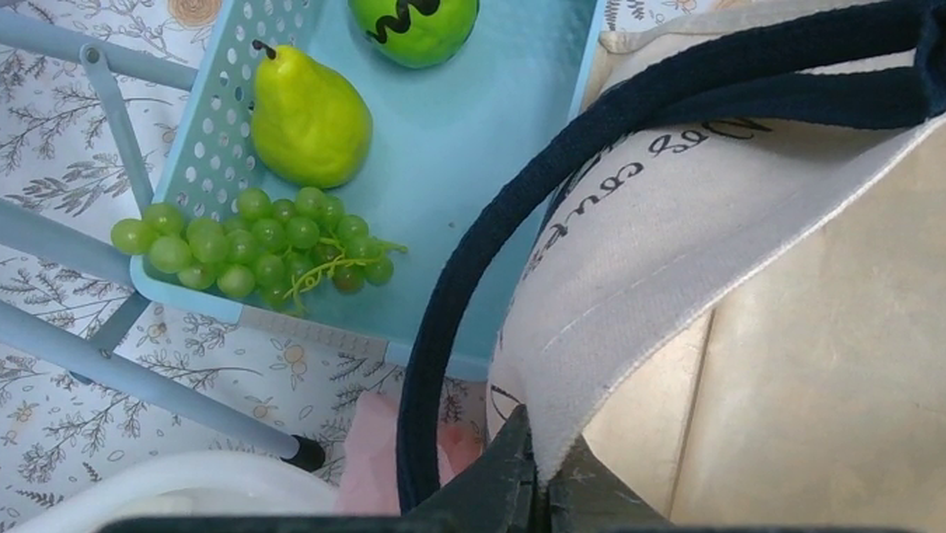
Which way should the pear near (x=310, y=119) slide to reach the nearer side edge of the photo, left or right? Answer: left
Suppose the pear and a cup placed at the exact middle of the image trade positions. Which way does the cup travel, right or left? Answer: left
